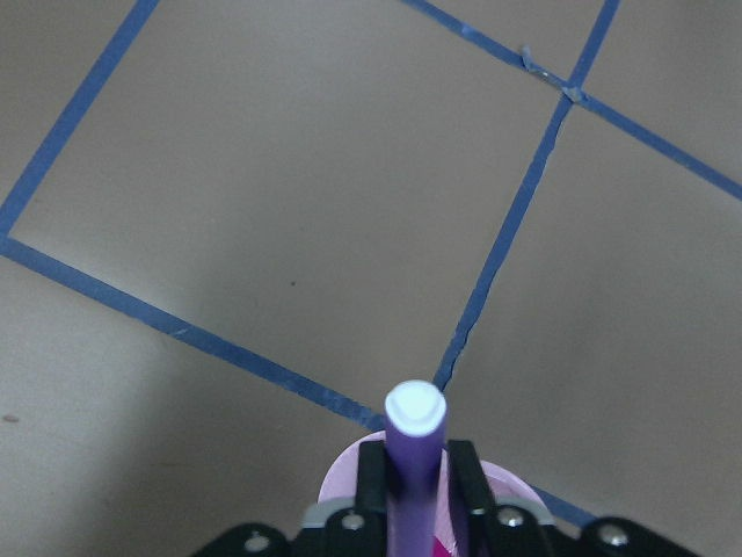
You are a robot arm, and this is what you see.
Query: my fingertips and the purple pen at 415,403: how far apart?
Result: about 1.5 inches
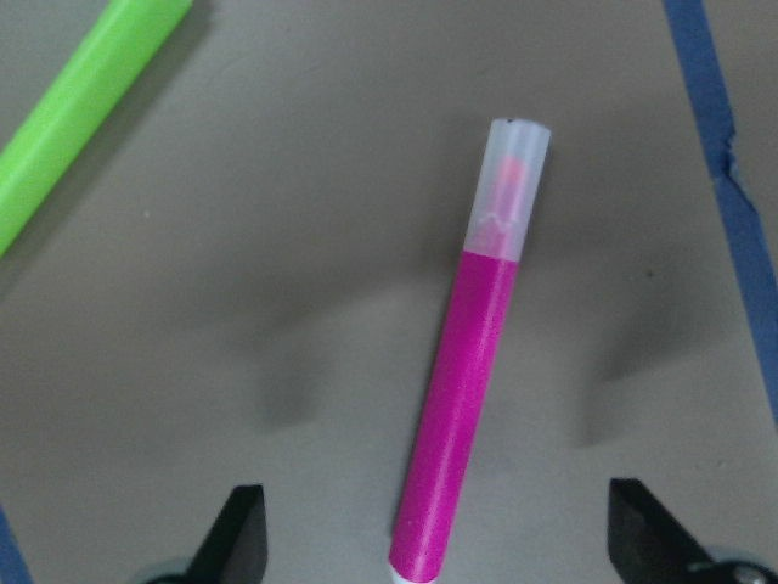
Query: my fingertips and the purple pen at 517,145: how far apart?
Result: about 3.9 inches
